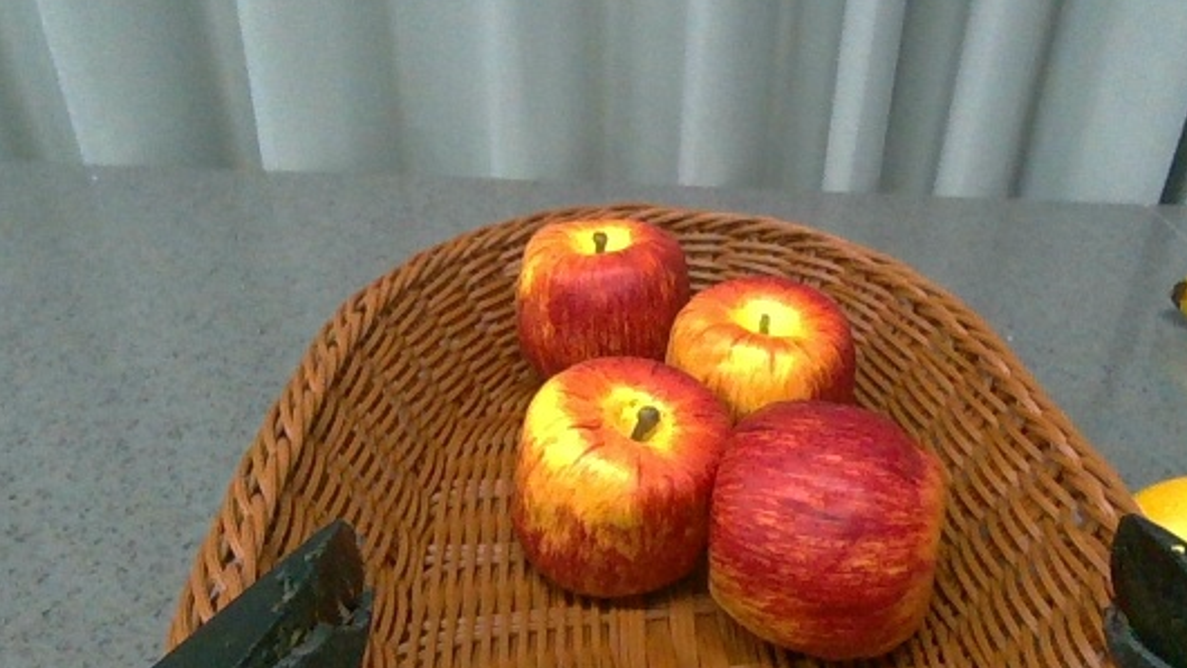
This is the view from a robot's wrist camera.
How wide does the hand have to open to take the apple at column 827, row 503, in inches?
The estimated width of the apple at column 827, row 503 is 2.3 inches.

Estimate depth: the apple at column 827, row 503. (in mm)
Relative to the camera, the apple at column 827, row 503 sits at a depth of 225 millimeters.

